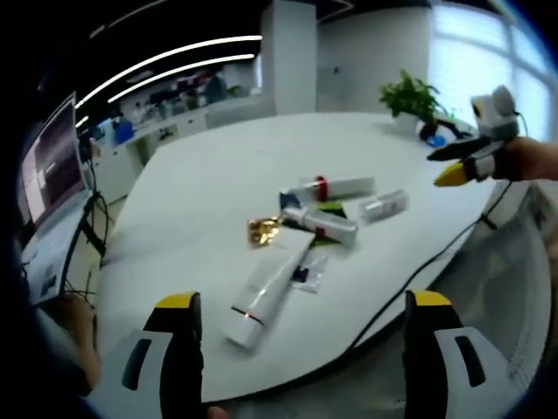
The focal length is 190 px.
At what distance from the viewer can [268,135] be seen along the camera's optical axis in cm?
73.6

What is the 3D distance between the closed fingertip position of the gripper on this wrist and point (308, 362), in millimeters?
116

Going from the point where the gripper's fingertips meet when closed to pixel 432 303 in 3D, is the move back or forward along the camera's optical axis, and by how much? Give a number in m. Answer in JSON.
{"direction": "back", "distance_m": 0.051}

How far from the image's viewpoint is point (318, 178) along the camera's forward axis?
0.366 metres

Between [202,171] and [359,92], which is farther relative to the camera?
[359,92]

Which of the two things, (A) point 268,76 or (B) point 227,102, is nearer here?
(B) point 227,102

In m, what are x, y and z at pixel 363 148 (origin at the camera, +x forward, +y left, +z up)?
(0.611, -0.241, 0.237)

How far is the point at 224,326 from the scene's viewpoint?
0.541ft

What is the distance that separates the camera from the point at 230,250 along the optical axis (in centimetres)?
28.0

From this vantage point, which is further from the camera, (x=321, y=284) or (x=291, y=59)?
(x=291, y=59)

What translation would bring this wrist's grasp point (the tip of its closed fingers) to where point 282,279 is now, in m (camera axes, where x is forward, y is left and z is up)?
(0.094, 0.014, -0.030)

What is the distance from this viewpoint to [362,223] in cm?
32.0

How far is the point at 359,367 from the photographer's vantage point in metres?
0.146

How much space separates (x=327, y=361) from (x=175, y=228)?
1.148 ft

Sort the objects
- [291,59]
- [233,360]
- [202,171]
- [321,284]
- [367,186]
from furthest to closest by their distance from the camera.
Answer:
[291,59]
[202,171]
[367,186]
[321,284]
[233,360]

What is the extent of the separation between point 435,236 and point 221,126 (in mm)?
1308

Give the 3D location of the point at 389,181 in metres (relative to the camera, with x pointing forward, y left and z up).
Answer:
(0.434, -0.241, 0.087)

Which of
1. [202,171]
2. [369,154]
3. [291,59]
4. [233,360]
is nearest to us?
[233,360]

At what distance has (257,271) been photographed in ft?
0.728

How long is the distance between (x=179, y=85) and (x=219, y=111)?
404.1 centimetres

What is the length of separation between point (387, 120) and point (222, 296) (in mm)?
1437

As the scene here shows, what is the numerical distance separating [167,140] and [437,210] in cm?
426.3

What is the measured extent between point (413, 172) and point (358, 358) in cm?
52.8

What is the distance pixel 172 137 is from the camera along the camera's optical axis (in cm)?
281.1

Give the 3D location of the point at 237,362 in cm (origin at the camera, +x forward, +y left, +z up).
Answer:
(15.1, 6.6, -16.6)

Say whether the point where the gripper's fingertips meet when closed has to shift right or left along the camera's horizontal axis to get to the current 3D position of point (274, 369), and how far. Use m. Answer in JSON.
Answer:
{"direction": "left", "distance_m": 0.022}

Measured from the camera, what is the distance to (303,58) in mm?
2034
